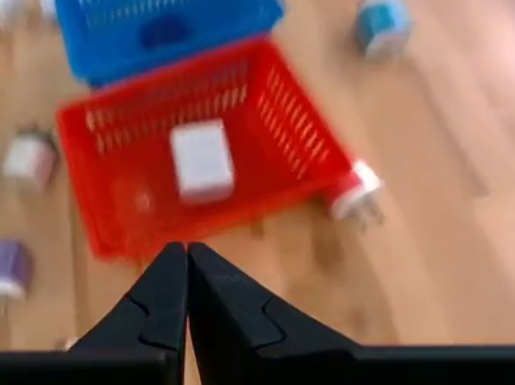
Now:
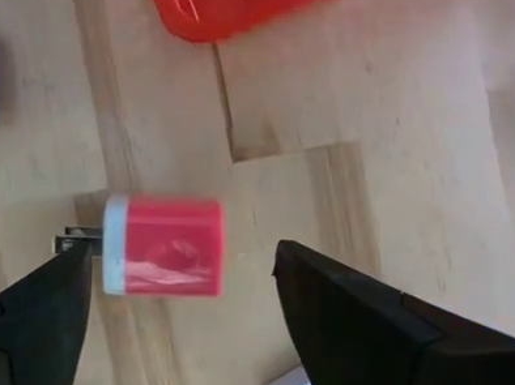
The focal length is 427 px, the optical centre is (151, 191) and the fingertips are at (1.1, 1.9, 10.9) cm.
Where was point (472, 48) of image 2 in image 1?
[271, 270]
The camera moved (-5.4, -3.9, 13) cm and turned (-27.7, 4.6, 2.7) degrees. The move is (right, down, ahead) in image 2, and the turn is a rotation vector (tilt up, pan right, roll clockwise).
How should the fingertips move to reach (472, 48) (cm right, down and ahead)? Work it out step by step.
Match in image 1: (271, 270)
Lens distortion: small
Without the rotation = (271, 270) rotated by (27.7, -4.6, -2.7) degrees = (236, 54)
Shift in x = 236 − 472 = -236 px
Pixels from centre = 236 − 151 = 85 px
Depth = (focal length × move right − pixels from centre × move ahead) ÷ shift = (427 × (-5.4) − 85 × 13) ÷ (-236) = (-2305.8 − 1105) ÷ (-236) = -3410.8 ÷ (-236) = 14.5 cm
Right of the camera ≈ 11.1 cm
Down from the camera ≈ -4.9 cm
From the fingertips = (right, down, depth) − fingertips = (11.1, -4.9, 14.5) − (1.1, 1.9, 10.9) = (10.0, -6.8, 3.6) cm
Between the fingers? no
